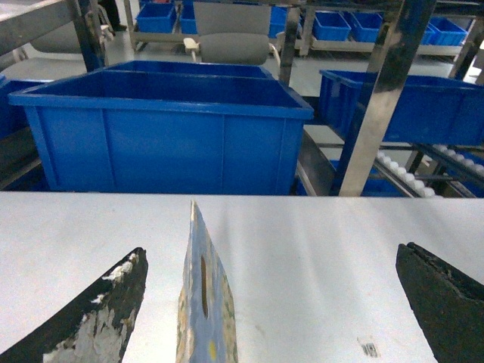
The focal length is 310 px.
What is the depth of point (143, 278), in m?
0.097
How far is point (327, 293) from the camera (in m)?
0.354
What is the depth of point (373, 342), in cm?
31.0
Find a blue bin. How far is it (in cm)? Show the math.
Pixel: (113, 131)
Edge pixels: (32, 129), (301, 136)
Span in pixels = sqrt((301 - 32)**2 + (136 - 129)**2) = 269 px
Actual span ~ 43.3 cm
Distance from the camera = focal length * actual span / span in pixels = 310 * 43.3 / 269 = 49.9 cm
